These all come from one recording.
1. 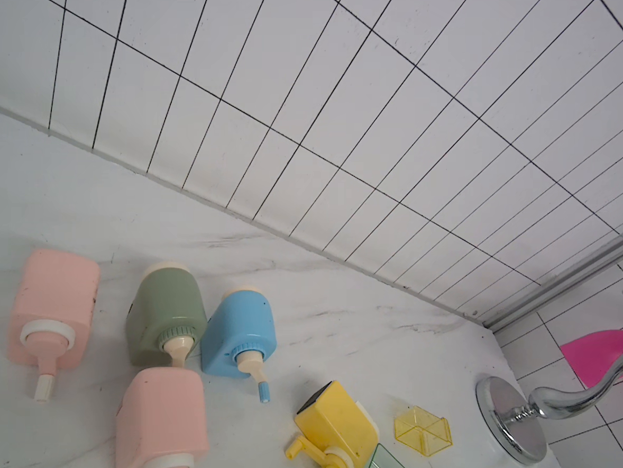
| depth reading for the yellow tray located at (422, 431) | 18.4 inches. |
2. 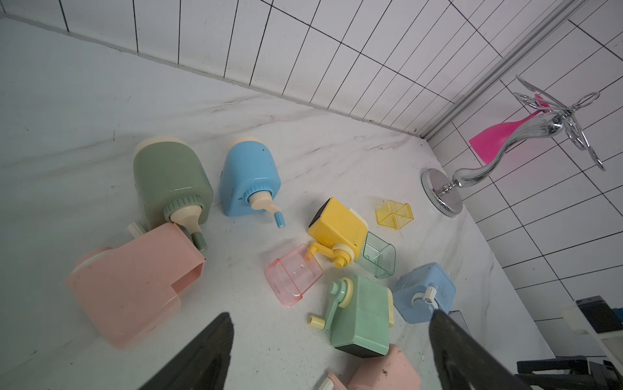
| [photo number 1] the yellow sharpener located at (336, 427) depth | 15.0 inches. |
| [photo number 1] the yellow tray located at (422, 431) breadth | 2.1 inches. |
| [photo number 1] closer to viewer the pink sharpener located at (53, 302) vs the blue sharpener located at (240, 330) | The pink sharpener. |
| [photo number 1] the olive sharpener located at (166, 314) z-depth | 12.0 inches. |
